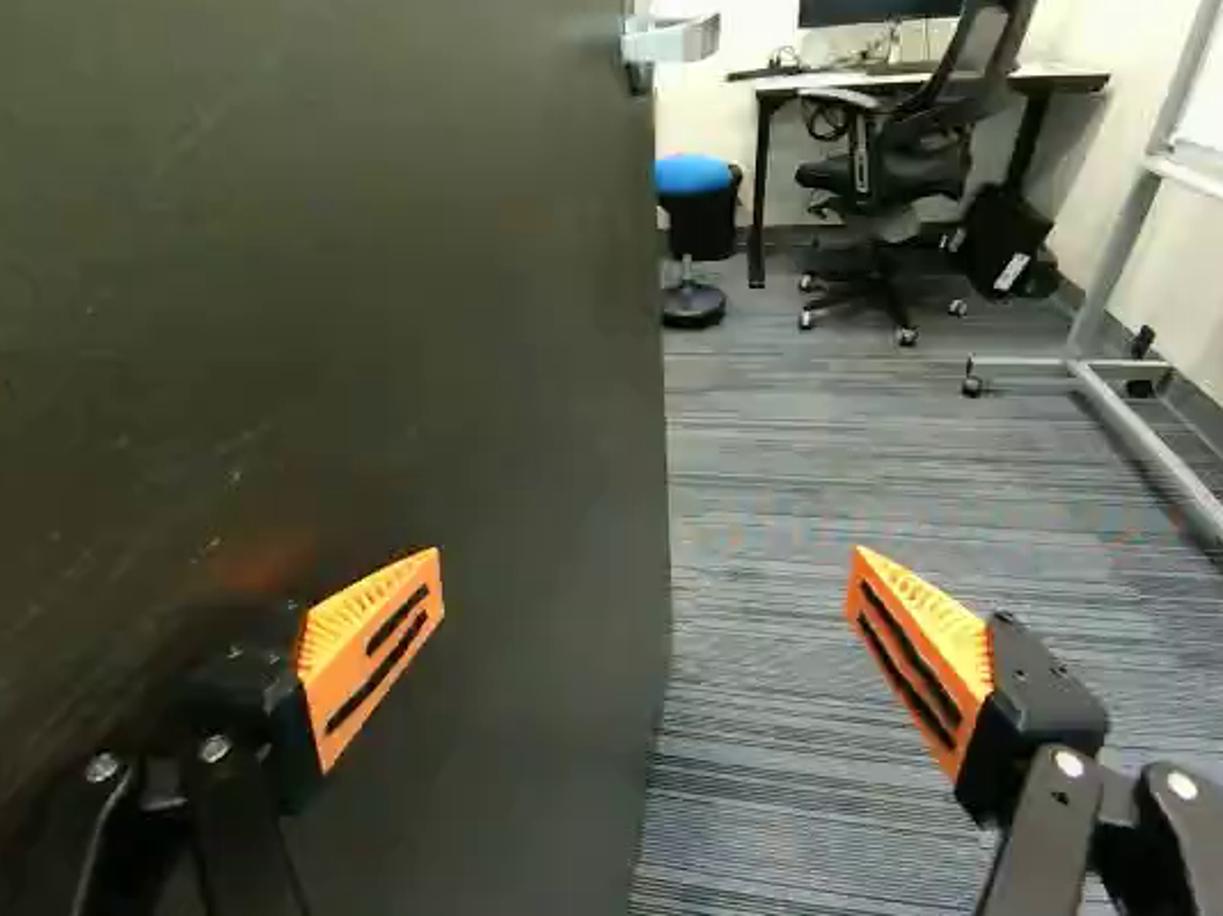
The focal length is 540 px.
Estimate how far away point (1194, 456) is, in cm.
139.4
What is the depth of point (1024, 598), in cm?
111.1
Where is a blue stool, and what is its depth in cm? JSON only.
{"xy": [692, 182], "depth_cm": 183.5}
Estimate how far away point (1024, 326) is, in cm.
200.3
